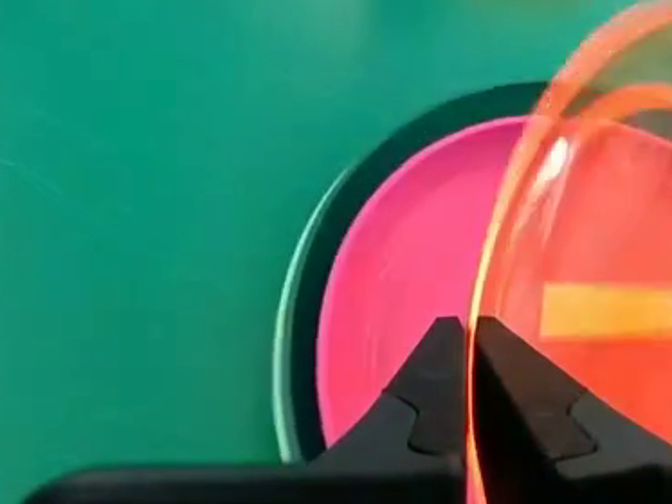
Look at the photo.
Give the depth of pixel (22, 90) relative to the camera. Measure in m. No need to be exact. 0.26 m.
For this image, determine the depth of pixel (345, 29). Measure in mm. 305 mm.
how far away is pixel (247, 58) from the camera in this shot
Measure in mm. 287 mm.
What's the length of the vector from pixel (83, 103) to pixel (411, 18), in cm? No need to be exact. 17 cm.
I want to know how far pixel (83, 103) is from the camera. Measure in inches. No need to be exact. 10 in.
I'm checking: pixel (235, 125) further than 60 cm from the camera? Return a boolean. False
